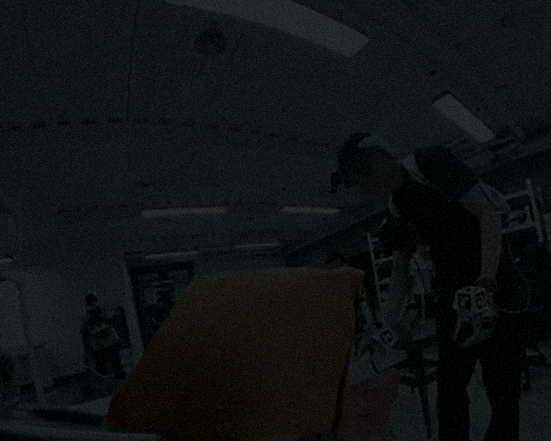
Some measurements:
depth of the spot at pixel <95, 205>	3.76 metres
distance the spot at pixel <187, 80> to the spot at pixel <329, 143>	2.02 metres
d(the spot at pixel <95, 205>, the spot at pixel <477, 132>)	4.90 metres
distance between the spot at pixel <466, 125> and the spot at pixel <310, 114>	1.60 metres
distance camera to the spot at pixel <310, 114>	2.87 metres
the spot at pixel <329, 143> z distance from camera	3.45 metres
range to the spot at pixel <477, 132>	2.50 metres
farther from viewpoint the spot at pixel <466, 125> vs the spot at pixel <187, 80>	the spot at pixel <466, 125>
